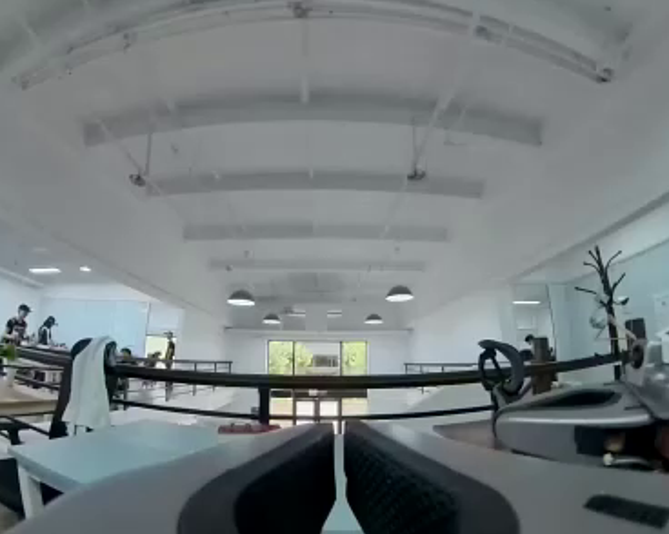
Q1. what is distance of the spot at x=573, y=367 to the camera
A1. I'd say 142 centimetres.

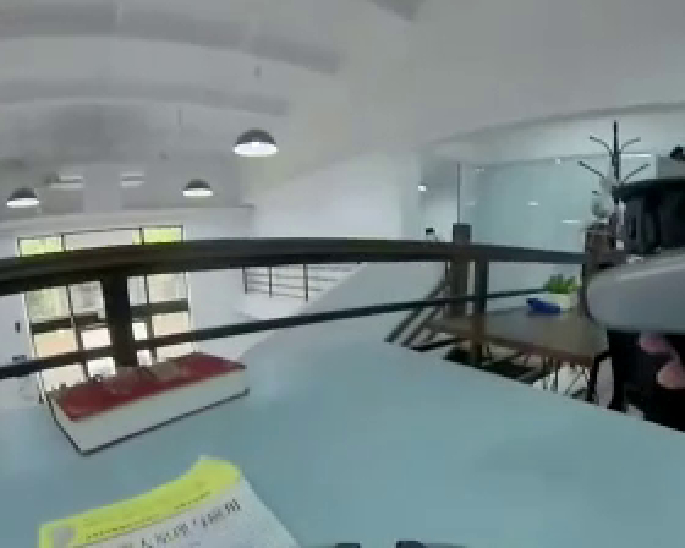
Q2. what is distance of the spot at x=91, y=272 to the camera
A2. I'd say 73 centimetres.

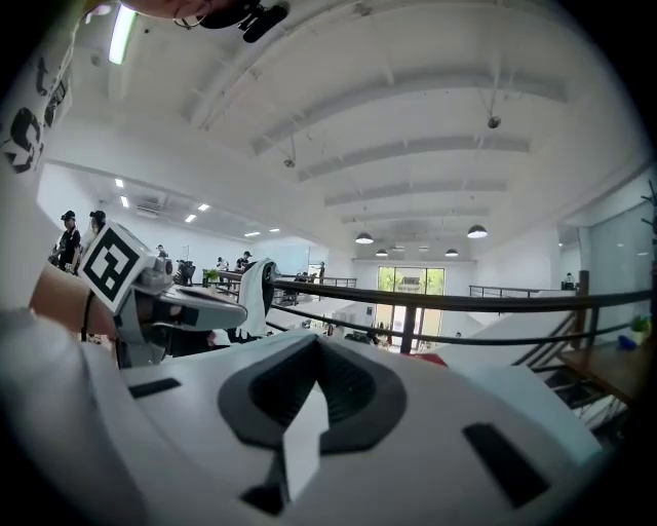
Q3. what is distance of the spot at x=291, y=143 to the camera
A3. I'd say 264 centimetres.

